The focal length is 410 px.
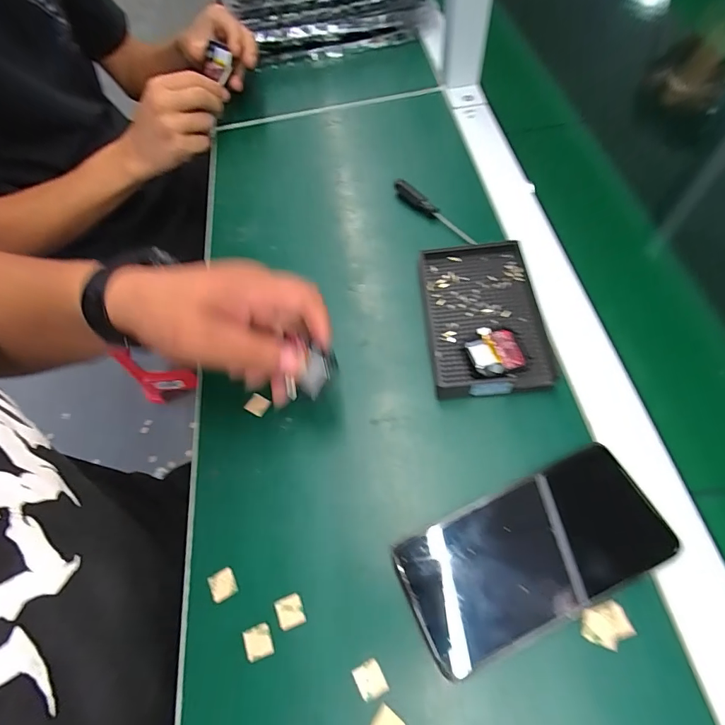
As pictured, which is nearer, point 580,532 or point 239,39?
point 580,532

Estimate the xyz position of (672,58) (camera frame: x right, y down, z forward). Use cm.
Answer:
(85.7, -84.1, 112.7)

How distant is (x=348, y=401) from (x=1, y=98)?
0.598m

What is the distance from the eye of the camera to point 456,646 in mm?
235

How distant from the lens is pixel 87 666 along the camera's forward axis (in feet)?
0.707

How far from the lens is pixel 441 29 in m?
0.529

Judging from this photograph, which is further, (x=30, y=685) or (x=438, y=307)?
(x=438, y=307)

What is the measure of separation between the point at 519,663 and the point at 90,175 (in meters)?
0.662

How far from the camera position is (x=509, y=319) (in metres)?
0.332

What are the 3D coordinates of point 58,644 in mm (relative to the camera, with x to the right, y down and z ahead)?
(-154, 143, 207)

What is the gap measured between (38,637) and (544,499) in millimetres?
286

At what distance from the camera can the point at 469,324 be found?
0.334m

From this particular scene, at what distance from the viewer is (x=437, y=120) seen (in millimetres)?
501

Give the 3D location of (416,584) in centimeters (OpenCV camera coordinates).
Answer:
(3.3, 13.7, 25.2)

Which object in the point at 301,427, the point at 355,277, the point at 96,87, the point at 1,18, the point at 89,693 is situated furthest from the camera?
the point at 96,87

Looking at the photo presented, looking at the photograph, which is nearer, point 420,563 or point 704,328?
point 420,563

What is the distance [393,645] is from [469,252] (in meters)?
0.306

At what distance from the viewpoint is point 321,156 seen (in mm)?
502

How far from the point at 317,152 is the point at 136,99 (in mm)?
476

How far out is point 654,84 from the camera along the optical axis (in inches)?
46.51

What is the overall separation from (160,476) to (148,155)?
0.393 meters

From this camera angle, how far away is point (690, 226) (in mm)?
885

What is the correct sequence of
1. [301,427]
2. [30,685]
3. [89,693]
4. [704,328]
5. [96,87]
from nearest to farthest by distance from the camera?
[30,685]
[89,693]
[301,427]
[96,87]
[704,328]
